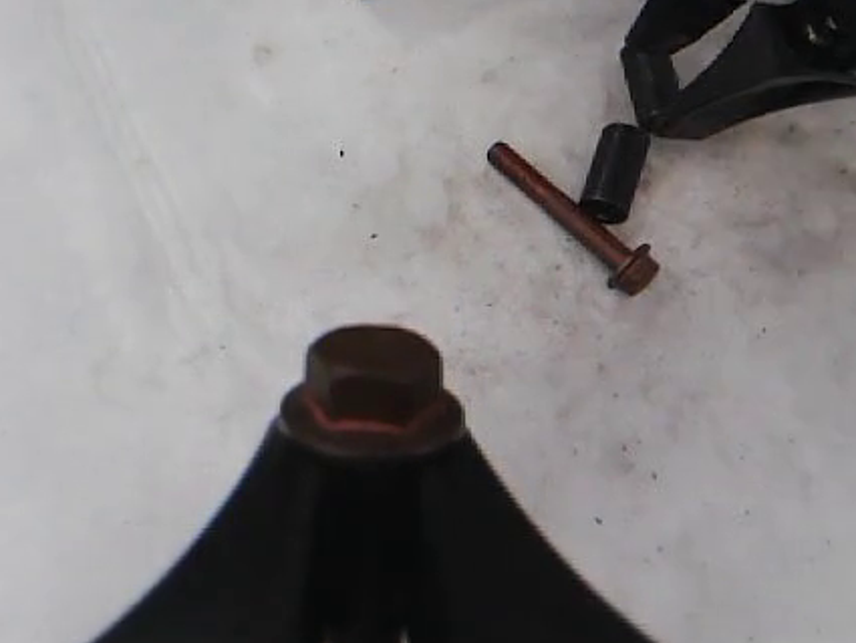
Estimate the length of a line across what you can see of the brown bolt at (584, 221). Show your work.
Physical size ~ 7.2 cm
Edge pixels: (506, 143), (647, 284)
Apparent size = sqrt((647 - 506)**2 + (284 - 143)**2) = 199 px
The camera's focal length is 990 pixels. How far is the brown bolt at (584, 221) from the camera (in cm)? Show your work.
Distance from the camera = focal length * physical size / apparent size = 990 * 7.2 / 199 = 35.8 cm
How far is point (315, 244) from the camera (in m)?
0.358
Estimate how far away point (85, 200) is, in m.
0.364
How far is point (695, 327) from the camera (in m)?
0.345
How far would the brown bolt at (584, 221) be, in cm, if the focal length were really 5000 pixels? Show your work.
Distance from the camera = focal length * physical size / apparent size = 5000 * 7.2 / 199 = 180.9 cm
